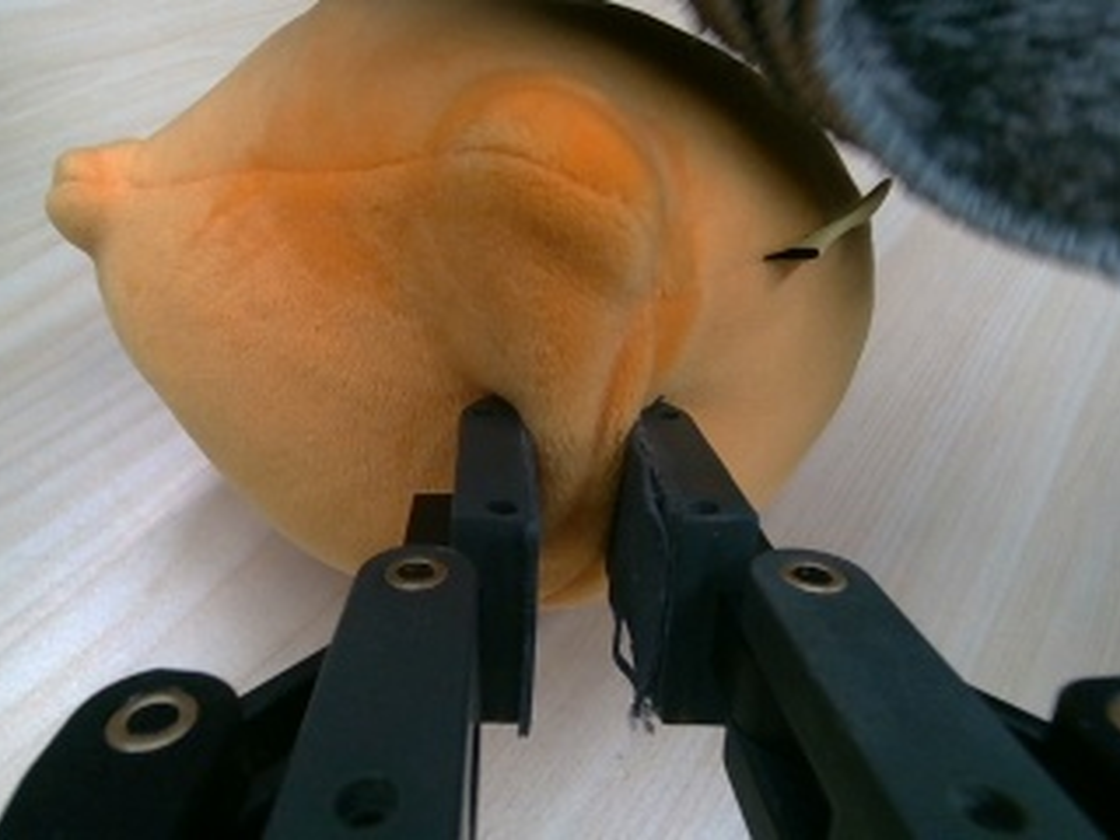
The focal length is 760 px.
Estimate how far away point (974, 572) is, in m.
0.205
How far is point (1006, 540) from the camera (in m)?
0.214
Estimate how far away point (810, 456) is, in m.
0.220
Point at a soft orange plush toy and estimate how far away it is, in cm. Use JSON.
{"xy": [463, 204], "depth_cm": 8.8}
